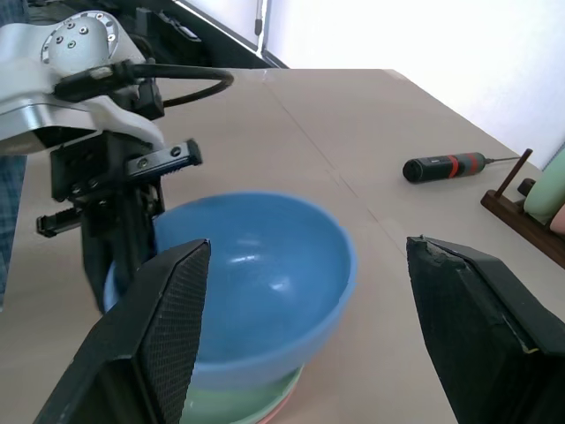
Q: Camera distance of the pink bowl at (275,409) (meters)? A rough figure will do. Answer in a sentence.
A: In camera coordinates, the pink bowl at (275,409) has a depth of 0.24 meters.
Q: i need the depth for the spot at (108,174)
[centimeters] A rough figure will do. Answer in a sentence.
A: The spot at (108,174) sits 19 centimeters from the camera.
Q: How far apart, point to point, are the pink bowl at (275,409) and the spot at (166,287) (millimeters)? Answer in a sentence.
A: The Euclidean distance from the pink bowl at (275,409) to the spot at (166,287) measures 211 millimeters.
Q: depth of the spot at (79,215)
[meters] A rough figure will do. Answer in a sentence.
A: Along the camera's viewing axis, the spot at (79,215) is 0.23 meters out.
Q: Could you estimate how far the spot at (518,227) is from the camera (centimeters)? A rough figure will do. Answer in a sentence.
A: The spot at (518,227) is at a depth of 47 centimeters.
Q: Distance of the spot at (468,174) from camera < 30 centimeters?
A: No
